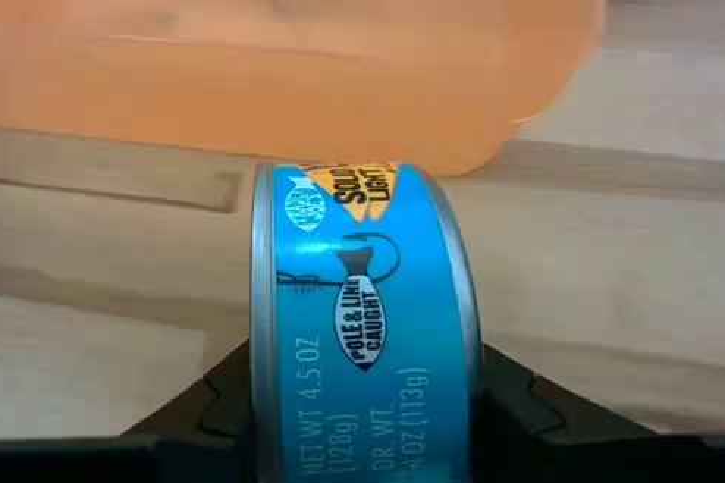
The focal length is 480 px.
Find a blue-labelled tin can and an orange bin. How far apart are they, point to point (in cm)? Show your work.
Blue-labelled tin can: at (367, 344), depth ≈ 6.9 cm
Orange bin: at (301, 80), depth ≈ 19.0 cm
Difference across the image ≈ 8.5 cm
Depth difference = 19.0 - 6.9 = 12.1 cm
Total distance = √(difference across the image² + depth difference²) = √(8.5² + 12.1²) = 14.8 cm
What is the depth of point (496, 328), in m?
0.157
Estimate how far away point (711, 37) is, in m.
0.182
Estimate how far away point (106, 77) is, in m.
0.199
